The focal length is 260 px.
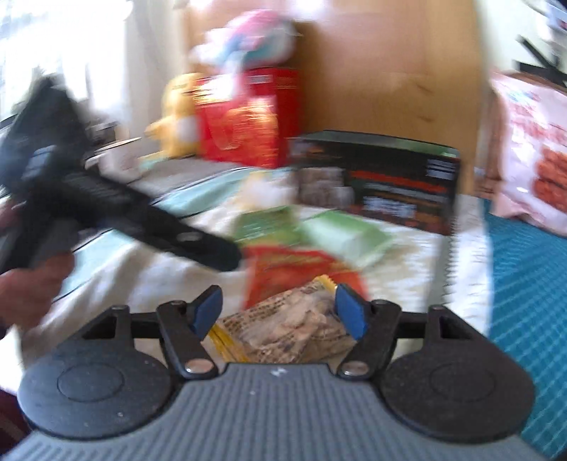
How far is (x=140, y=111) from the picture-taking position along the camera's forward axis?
73.1 cm

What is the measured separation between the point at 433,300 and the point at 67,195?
240mm

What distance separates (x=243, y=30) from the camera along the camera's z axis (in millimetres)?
370

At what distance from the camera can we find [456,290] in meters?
0.168

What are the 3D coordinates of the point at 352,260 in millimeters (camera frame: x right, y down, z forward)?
(64, 28, 215)

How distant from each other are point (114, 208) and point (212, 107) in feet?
1.598

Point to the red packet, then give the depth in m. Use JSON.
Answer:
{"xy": [283, 269], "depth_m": 0.200}

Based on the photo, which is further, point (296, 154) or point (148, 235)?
point (296, 154)

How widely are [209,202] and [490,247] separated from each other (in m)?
0.346

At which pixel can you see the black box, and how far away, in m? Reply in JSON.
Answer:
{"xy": [383, 177], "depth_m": 0.262}

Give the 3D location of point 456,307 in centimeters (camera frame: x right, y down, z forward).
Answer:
(13.1, 5.7, 15.2)

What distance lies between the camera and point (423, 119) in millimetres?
387

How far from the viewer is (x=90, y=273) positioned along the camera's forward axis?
0.743 feet

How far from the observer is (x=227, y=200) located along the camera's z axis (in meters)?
0.355

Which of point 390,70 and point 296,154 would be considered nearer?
point 296,154

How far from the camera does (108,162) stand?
1.501 ft

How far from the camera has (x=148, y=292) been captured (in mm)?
202

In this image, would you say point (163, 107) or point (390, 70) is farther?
point (163, 107)

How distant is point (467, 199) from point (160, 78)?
920mm
